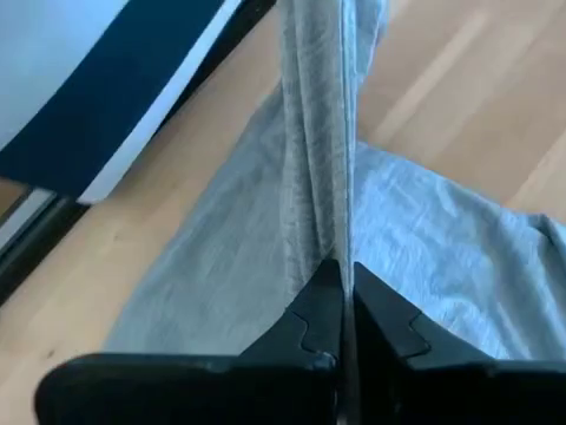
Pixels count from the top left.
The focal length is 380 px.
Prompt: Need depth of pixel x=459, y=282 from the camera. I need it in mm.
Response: Maybe 198 mm.

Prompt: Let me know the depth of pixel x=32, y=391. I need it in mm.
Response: 265 mm or so.

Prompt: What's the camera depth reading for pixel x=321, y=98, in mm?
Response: I'd estimate 102 mm.

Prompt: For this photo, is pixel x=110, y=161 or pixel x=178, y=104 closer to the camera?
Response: It looks like pixel x=110, y=161 is nearer.

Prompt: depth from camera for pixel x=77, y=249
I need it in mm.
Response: Pixel x=77, y=249 sits about 297 mm away.

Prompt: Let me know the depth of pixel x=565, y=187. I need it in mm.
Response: Roughly 204 mm from the viewpoint.

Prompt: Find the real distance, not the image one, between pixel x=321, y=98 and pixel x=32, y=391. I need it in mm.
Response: It comes to 290 mm.

